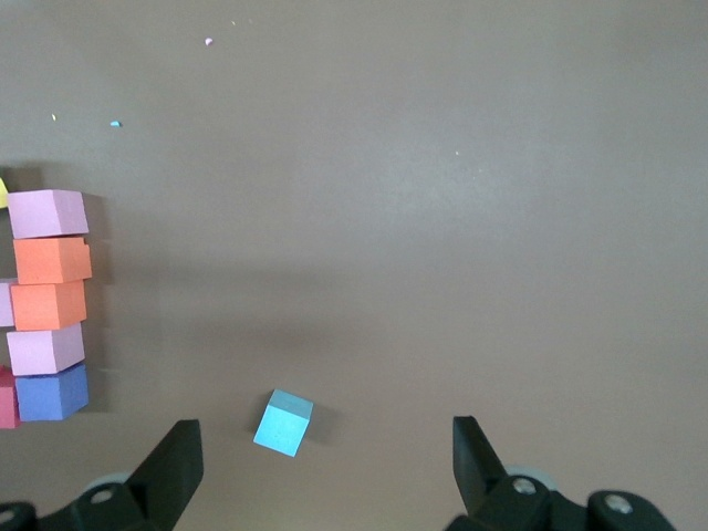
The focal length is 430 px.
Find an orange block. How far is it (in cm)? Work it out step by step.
Position in the image: (48, 260)
Edges: (52, 238), (53, 282)
Size in the image = sqrt((53 - 52)^2 + (282 - 238)^2) = 44 px
Physical size ≈ 5.8 cm
Depth = focal length * physical size / size in the image = 430 * 5.8 / 44 = 56.7 cm
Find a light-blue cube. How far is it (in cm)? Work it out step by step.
Position in the image: (289, 412)
Edges: (264, 414), (304, 431)
Size in the image = sqrt((304 - 264)^2 + (431 - 414)^2) = 43 px
Physical size ≈ 5.9 cm
Depth = focal length * physical size / size in the image = 430 * 5.9 / 43 = 59.0 cm
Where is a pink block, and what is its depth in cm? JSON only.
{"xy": [6, 301], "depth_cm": 56.4}
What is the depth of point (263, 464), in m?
0.652
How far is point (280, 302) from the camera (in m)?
0.624
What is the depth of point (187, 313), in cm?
62.6
